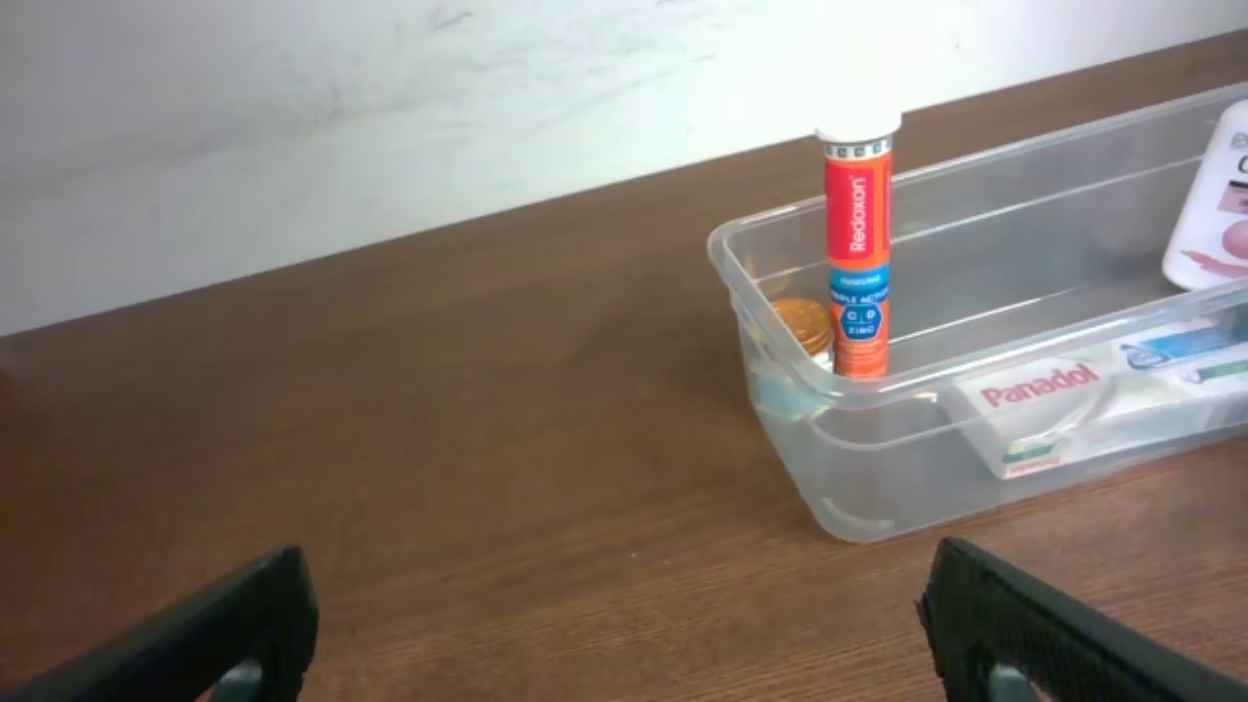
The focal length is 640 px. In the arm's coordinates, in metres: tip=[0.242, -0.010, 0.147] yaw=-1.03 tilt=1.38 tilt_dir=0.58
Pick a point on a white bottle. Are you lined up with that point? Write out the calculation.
White bottle: at (1206, 254)
Where the gripper would land if it went straight down: below the picture
Gap right in the picture ~ 0.284 m
Gap up in the picture ~ 0.239 m
Picture right, in the arm's axes = (cos(yaw), sin(yaw)) = (cos(-1.03), sin(-1.03)) = (0.515, -0.857)
Picture up, in the arm's axes = (-sin(yaw), cos(yaw)) = (0.857, 0.515)
Move = gap right * picture right + gap up * picture up = 0.284 * (0.515, -0.857) + 0.239 * (0.857, 0.515) = (0.351, -0.120) m
New position = tip + move = (0.242, -0.010) + (0.351, -0.120) = (0.593, -0.130) m
Distance to move = sqrt(0.351**2 + (-0.120)**2) = 0.371 m
Lined up (within 0.02 m)? 0.371 >= 0.02, so no
